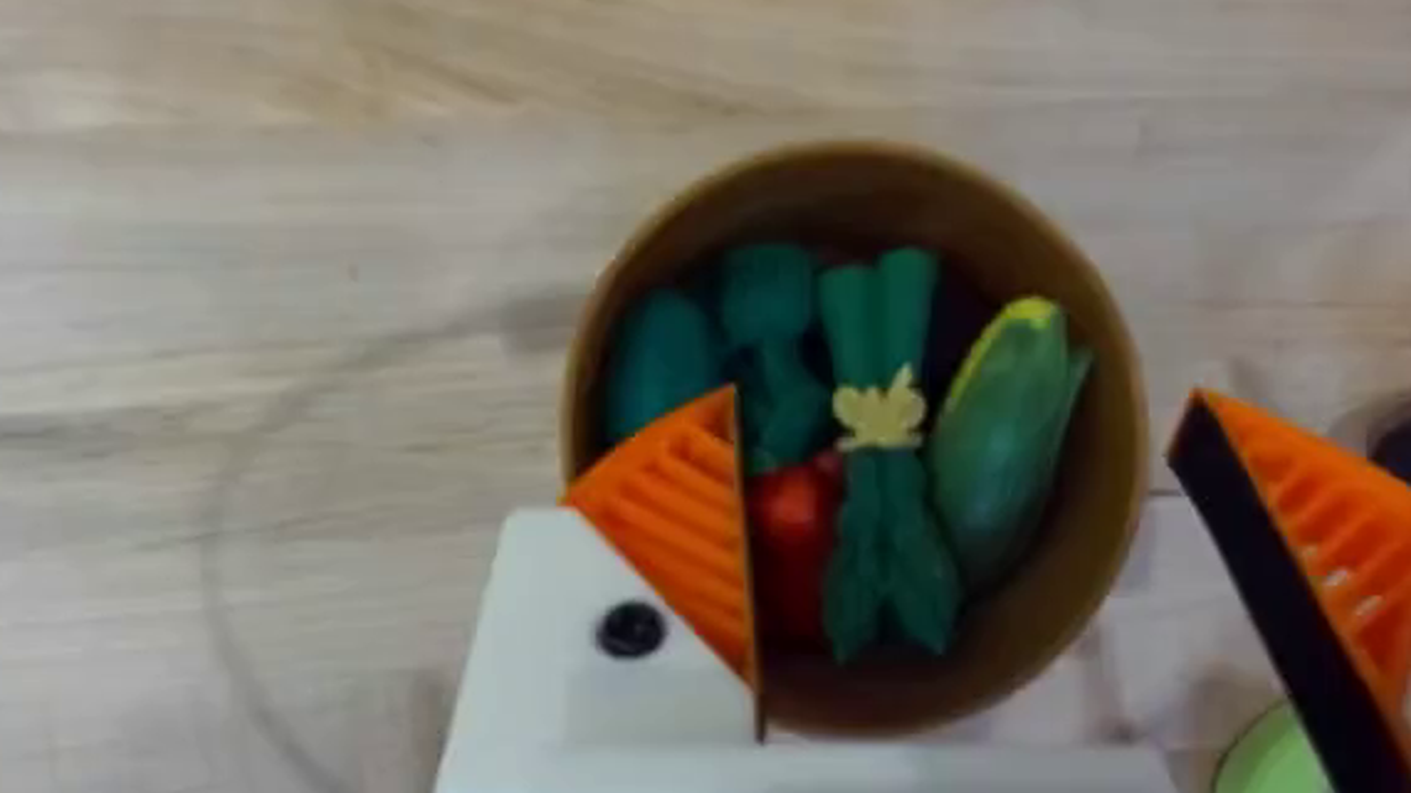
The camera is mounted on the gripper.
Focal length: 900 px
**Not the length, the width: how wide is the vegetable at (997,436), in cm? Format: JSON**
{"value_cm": 3.0}

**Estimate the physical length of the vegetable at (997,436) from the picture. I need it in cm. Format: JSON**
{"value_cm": 6.9}

